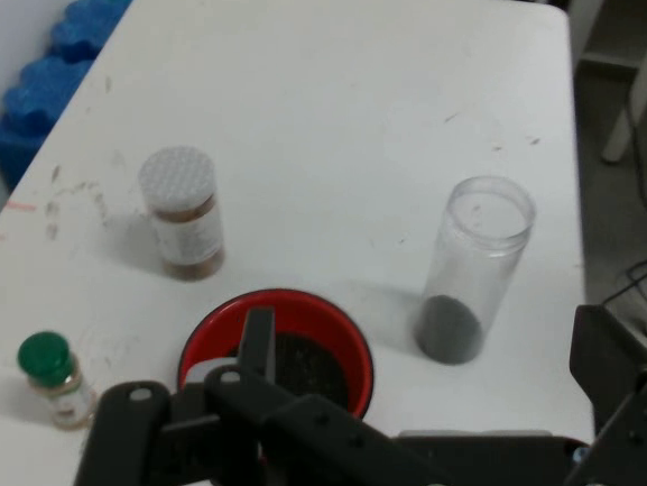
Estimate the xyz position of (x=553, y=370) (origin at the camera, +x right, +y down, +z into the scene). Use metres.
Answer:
(0.204, 0.114, 0.608)

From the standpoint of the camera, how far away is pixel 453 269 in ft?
1.667

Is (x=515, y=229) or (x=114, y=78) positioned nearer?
(x=515, y=229)

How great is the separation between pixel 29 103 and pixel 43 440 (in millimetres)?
505

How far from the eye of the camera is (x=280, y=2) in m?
0.947

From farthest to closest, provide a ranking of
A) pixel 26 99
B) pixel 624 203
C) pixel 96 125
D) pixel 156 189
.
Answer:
pixel 624 203 → pixel 26 99 → pixel 96 125 → pixel 156 189

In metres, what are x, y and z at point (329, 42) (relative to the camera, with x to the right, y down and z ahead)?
(0.007, -0.264, 0.895)

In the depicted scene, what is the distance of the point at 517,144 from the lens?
0.783 m

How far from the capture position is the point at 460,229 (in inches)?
18.71

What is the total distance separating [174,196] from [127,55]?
1.252 feet

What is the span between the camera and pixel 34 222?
0.696m

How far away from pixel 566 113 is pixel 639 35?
0.799 metres

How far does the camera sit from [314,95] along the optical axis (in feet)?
2.724

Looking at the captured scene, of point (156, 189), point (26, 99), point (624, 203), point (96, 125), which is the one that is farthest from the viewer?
point (624, 203)

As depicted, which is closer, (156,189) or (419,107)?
(156,189)

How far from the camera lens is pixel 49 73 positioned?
92.5cm

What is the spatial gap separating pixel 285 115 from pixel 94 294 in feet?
1.023

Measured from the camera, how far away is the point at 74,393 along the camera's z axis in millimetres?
521

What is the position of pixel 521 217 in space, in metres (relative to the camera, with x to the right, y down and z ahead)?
(0.145, -0.019, 0.499)

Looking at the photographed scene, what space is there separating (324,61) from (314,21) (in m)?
0.084

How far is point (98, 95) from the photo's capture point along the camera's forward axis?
82.1 centimetres

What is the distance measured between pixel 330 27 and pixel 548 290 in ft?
1.540
